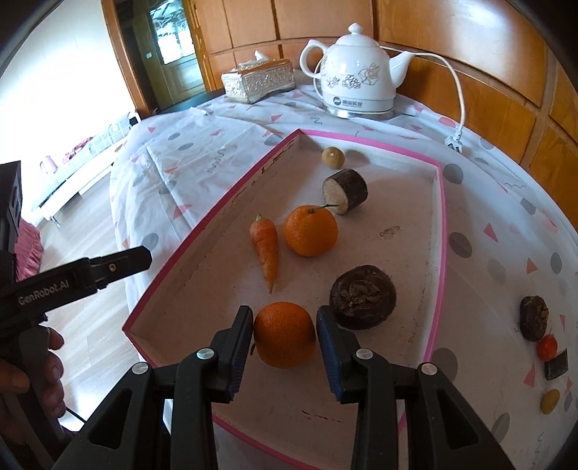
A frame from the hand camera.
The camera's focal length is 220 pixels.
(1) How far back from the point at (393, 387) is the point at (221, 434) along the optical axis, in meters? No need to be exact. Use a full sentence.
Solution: The range offset of the point at (221, 434) beyond the point at (393, 387) is 0.05 meters.
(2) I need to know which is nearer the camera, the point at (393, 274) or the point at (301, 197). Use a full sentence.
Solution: For the point at (393, 274) versus the point at (301, 197), closer to the camera is the point at (393, 274).
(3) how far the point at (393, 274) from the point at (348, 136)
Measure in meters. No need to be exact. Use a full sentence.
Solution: The point at (348, 136) lies at a distance from the point at (393, 274) of about 0.18 meters.
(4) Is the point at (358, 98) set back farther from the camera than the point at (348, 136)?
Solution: yep
